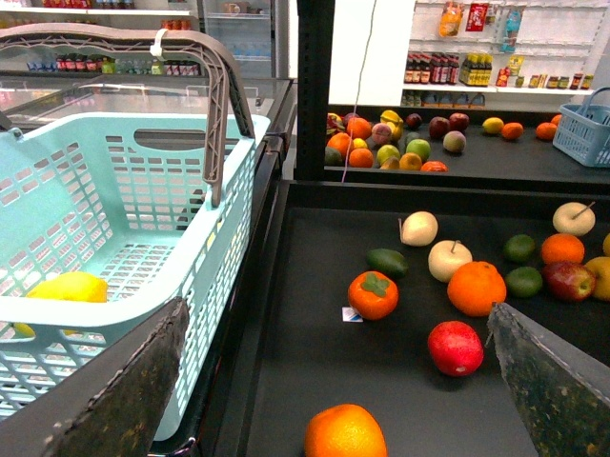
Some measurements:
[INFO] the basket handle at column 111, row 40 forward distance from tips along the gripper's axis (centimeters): 24.9
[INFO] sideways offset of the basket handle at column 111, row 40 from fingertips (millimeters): 158 left
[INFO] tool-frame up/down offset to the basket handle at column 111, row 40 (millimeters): 52 up
